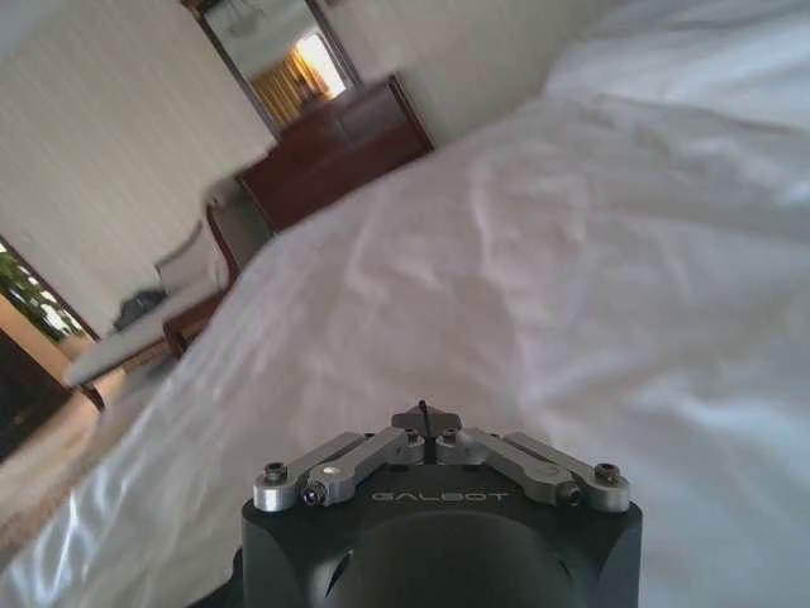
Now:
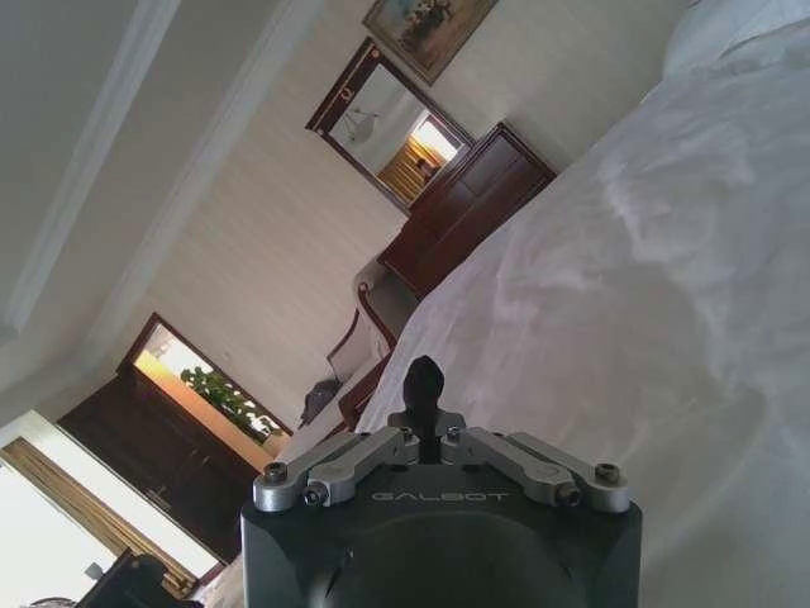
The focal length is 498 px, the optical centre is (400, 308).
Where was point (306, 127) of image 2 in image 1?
[181, 2]
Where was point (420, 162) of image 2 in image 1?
[300, 80]
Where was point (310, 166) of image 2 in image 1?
[175, 47]
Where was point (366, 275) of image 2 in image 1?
[218, 190]
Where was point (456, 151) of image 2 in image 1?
[340, 83]
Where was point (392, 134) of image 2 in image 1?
[276, 40]
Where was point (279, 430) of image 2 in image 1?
[81, 331]
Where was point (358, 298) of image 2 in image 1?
[205, 212]
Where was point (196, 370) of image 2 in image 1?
out of view
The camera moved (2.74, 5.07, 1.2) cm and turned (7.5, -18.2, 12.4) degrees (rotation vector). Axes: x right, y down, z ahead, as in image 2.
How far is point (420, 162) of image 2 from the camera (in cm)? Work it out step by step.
In image 1: (300, 80)
Lens distortion: small
Corrected for the turn = (300, 80) rotated by (-7.5, 18.2, -12.4) degrees = (423, 167)
Shift in y = 167 - 162 = 5 px, too small to triangulate
Depth ≈ 345.1 cm
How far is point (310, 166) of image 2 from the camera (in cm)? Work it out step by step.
In image 1: (175, 47)
Lens distortion: small
Corrected for the turn = (175, 47) rotated by (-7.5, 18.2, -12.4) degrees = (316, 175)
Shift in y = 175 - 166 = 9 px, too small to triangulate
Depth ≈ 368.0 cm
